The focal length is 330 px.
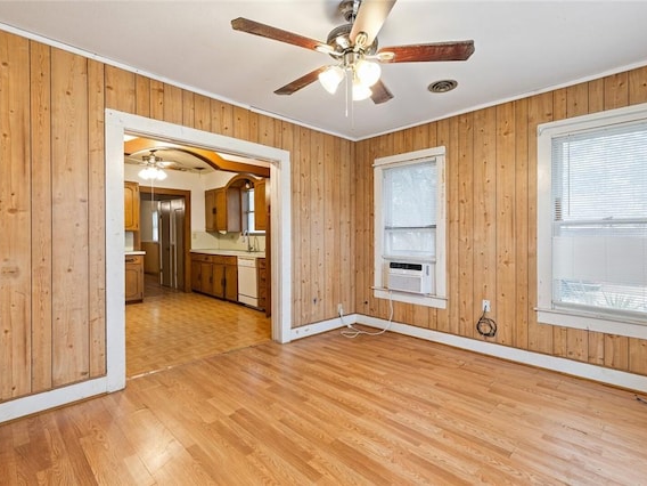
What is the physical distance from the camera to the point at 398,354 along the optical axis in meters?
3.38

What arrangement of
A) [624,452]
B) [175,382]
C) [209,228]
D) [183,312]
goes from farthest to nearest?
[209,228]
[183,312]
[175,382]
[624,452]

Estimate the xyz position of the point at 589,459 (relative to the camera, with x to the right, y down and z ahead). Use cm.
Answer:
(144, 117, 174)

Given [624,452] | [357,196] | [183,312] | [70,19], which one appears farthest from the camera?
[183,312]

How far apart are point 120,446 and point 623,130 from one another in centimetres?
412

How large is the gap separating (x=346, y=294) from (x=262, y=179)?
8.79ft

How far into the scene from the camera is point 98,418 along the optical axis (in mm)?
2258

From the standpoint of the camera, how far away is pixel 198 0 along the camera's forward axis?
1.92m

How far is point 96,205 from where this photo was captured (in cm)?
256

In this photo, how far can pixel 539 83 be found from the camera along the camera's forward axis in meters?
2.81

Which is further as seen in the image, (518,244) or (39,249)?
(518,244)

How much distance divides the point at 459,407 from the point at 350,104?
284cm

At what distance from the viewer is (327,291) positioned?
429 cm

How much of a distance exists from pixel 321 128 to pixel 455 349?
2988 mm

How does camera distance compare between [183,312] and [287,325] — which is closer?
[287,325]

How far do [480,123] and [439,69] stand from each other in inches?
40.0

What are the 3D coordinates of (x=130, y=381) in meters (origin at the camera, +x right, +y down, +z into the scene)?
(-1.56, 1.13, 2.79)

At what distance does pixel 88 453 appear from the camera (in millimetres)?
1897

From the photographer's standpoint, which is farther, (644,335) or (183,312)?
(183,312)

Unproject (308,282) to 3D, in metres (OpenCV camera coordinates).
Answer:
(-0.18, 0.48, 4.07)

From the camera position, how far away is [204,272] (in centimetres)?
677

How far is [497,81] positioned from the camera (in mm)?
2787

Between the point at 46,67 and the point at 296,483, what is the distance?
3.02 metres
